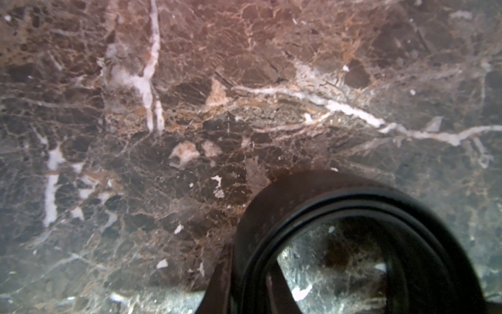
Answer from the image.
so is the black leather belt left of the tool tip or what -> nope
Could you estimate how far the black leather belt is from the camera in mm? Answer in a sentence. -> Measured from the camera, the black leather belt is 84 millimeters away.
